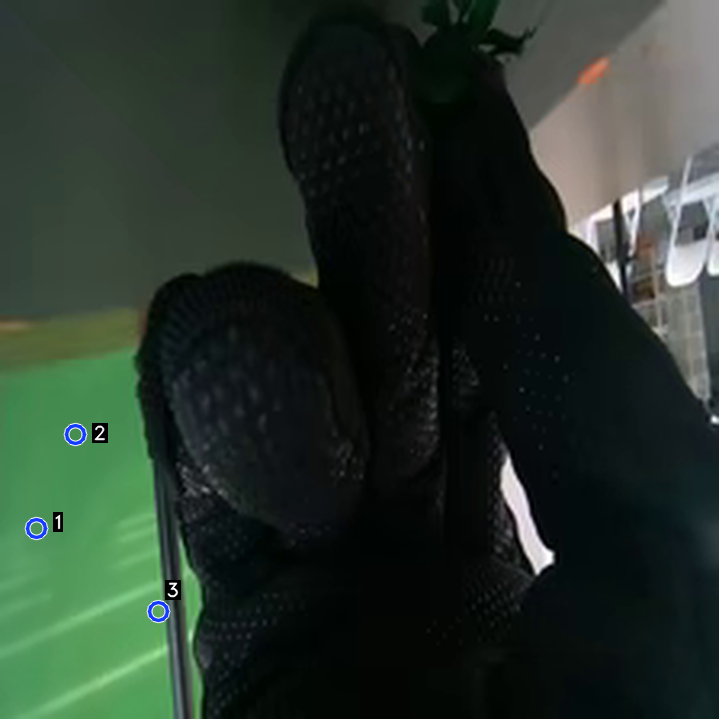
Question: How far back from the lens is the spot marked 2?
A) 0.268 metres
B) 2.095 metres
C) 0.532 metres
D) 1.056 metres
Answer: D) 1.056 metres

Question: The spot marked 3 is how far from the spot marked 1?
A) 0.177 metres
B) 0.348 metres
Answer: B) 0.348 metres

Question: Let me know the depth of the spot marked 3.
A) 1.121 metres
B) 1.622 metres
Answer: A) 1.121 metres

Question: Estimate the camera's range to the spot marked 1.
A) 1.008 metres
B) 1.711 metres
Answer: A) 1.008 metres

